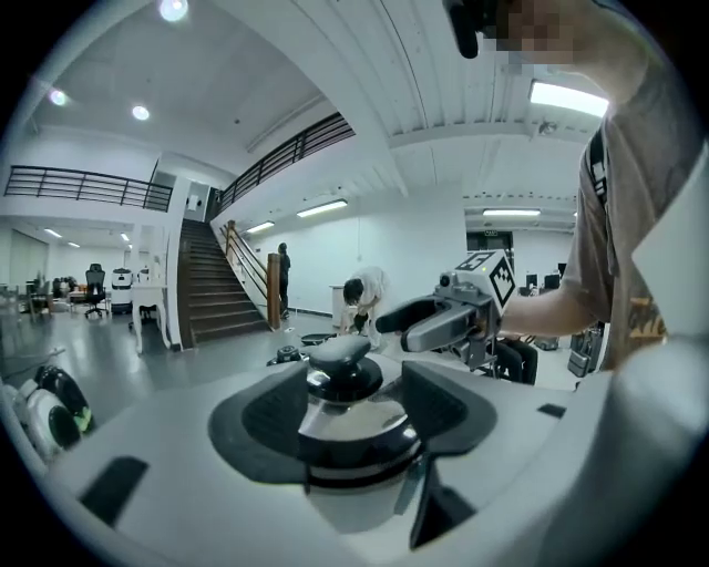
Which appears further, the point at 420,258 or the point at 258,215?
the point at 258,215

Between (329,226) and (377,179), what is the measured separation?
145.3cm

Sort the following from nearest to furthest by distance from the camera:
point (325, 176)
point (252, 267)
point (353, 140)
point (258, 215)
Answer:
point (353, 140)
point (325, 176)
point (252, 267)
point (258, 215)

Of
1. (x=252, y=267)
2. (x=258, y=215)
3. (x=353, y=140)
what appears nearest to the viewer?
(x=353, y=140)

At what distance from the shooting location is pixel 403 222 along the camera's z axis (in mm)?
2900

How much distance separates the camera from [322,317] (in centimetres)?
370.4

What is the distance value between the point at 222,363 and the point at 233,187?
497.8 centimetres

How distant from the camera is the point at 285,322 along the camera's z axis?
302.5 centimetres

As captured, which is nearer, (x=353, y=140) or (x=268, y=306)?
(x=353, y=140)

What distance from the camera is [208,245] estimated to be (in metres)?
3.46

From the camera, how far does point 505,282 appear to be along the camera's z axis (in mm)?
179

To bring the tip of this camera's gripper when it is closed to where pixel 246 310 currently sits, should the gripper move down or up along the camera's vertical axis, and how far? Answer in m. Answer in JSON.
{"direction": "down", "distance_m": 0.446}

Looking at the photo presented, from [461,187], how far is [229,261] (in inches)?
202.23

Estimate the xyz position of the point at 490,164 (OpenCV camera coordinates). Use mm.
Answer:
(2035, -1775, 1775)

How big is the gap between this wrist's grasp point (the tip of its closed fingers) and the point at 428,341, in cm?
8.3

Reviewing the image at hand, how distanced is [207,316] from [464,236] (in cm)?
427.4

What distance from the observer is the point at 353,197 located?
3.33 meters

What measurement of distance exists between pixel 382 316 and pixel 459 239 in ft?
9.61

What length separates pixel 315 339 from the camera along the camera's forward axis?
6.612ft

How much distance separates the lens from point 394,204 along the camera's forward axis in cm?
295.9

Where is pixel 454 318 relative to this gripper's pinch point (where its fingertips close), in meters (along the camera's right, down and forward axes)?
(0.103, -0.013, 0.057)

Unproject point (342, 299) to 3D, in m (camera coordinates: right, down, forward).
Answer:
(-0.208, 0.304, 2.875)

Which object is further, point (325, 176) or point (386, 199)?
point (386, 199)

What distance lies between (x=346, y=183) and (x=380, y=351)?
2.84 m

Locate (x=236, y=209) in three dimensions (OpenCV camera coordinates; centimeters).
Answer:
(-299.7, -183.8, 351.4)

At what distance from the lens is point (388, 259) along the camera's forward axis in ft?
9.96

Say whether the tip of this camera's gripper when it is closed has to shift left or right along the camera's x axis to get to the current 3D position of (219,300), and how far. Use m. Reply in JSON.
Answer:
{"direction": "left", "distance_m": 2.334}
